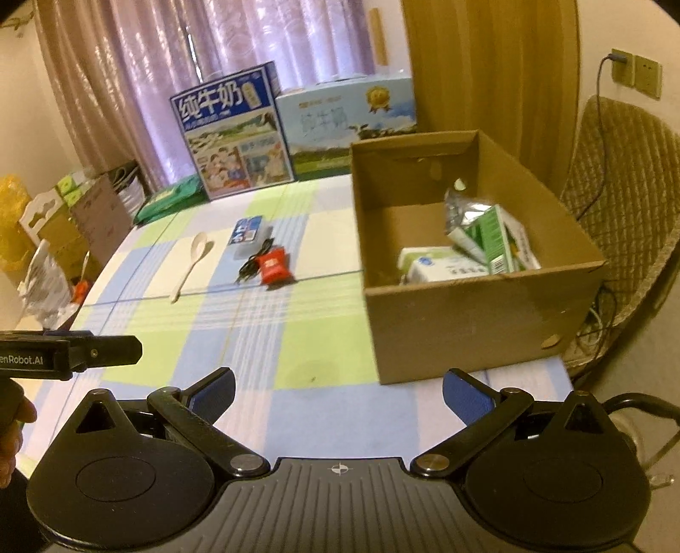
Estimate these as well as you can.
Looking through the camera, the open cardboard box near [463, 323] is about twenty-four centimetres away.
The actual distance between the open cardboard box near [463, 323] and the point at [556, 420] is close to nineteen centimetres.
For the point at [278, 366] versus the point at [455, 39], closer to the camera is the point at [278, 366].
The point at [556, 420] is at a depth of six centimetres.
